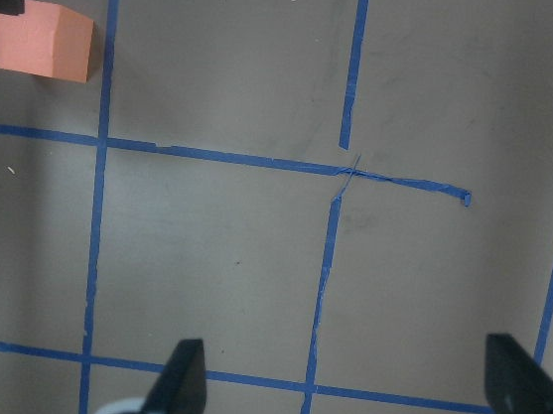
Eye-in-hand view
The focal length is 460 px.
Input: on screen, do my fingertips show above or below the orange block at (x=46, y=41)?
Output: In the frame, the fingertips are below the orange block at (x=46, y=41).
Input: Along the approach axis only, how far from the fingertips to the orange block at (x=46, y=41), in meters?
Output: Looks like 0.251m.
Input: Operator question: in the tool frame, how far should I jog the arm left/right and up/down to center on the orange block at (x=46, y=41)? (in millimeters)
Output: It's 240mm to the left and 153mm up.
